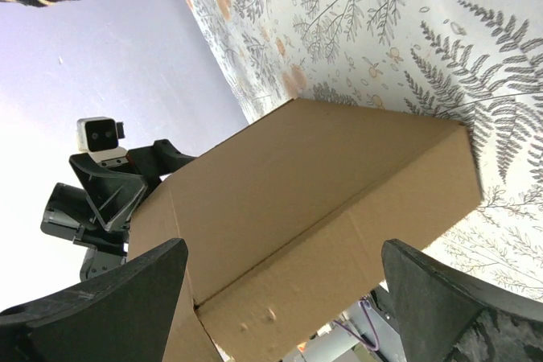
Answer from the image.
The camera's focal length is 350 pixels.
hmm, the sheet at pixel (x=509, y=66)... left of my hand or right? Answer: right
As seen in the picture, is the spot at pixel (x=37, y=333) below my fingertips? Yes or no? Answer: yes
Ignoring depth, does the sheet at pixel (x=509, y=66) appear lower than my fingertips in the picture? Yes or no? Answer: no
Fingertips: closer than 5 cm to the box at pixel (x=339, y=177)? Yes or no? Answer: no
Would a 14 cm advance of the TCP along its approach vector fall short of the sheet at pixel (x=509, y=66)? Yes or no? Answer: no
